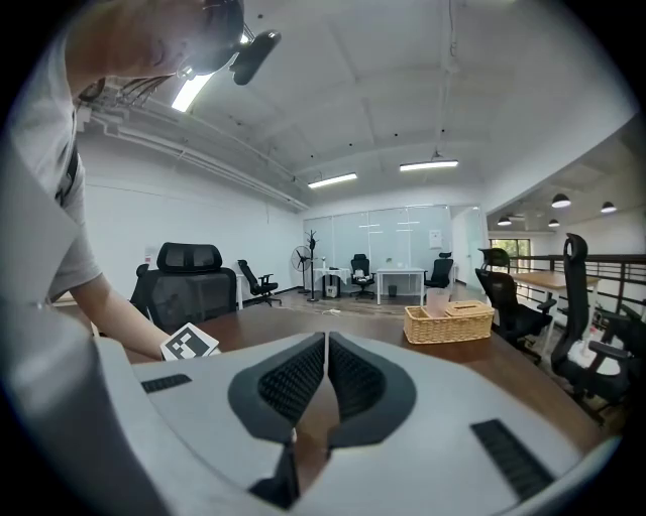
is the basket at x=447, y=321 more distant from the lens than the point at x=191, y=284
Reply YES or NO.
NO
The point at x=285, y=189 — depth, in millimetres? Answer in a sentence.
The z-distance from the camera to the point at x=285, y=189 is 4083 millimetres.
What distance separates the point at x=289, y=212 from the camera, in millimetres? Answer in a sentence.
The distance between the lens and the point at x=289, y=212 is 4696 millimetres.
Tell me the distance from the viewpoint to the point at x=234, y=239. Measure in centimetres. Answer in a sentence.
The point at x=234, y=239 lies at roughly 304 centimetres from the camera.
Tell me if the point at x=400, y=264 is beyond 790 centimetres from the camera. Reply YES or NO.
NO
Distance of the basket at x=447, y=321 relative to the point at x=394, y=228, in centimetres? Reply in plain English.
Straight-line distance, the point at x=394, y=228 to the basket at x=447, y=321: 385 centimetres.
